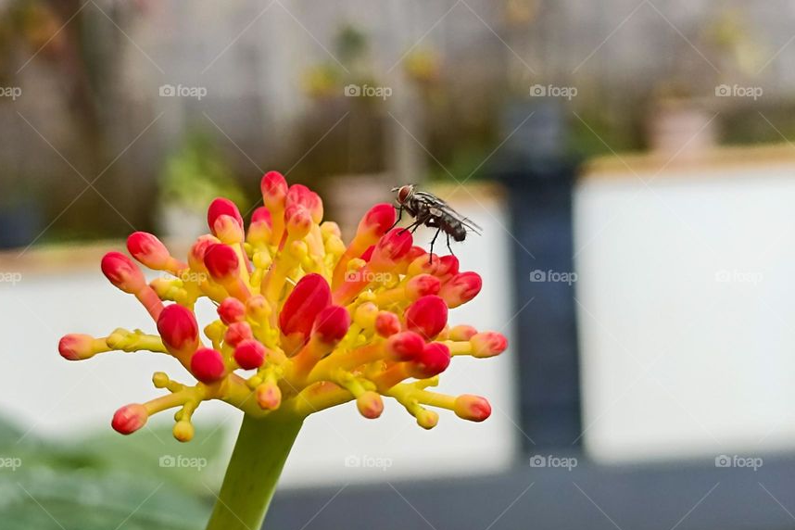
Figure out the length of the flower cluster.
4.4 cm

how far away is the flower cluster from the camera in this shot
14.5 cm

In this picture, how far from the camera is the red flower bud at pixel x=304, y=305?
14.5 cm

